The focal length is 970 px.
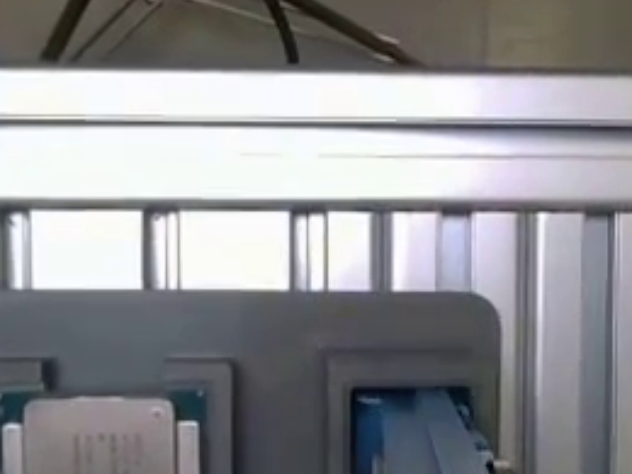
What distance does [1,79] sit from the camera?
0.262 meters

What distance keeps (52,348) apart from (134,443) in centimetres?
3.5

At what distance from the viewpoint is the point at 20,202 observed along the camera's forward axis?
260mm

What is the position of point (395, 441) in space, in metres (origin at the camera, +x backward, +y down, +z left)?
(-0.196, 0.042, -0.016)

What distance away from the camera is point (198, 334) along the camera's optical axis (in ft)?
0.829

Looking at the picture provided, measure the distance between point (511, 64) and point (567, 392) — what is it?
0.873 m

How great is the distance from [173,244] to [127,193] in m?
0.018

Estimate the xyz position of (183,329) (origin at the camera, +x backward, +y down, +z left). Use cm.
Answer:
(-25.3, 2.4, 3.4)

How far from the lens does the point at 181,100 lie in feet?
0.862

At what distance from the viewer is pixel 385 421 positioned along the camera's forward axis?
0.215 metres

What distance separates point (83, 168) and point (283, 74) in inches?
2.33

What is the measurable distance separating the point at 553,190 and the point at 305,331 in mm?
80

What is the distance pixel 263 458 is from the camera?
247 millimetres

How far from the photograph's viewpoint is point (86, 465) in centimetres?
23.7

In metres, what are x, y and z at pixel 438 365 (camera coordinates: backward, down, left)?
(-0.248, 0.034, -0.032)

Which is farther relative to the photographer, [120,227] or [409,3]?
[409,3]

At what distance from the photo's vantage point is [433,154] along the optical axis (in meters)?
0.266

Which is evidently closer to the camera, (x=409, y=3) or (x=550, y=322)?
(x=550, y=322)

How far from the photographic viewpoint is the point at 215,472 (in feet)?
0.791

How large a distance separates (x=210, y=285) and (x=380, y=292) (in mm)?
46
